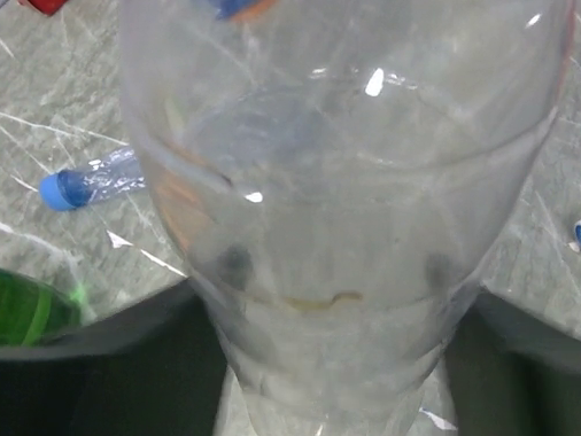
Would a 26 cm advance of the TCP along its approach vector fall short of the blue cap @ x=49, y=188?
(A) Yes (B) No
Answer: B
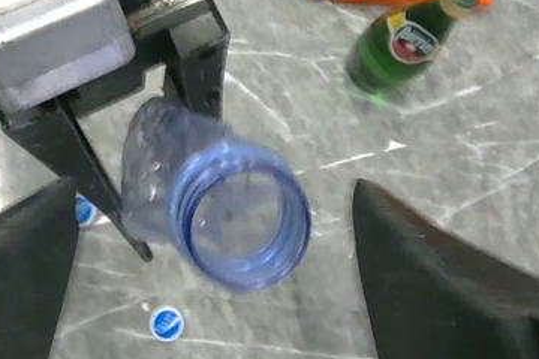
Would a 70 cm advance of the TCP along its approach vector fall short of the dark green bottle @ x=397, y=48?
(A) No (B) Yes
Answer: A
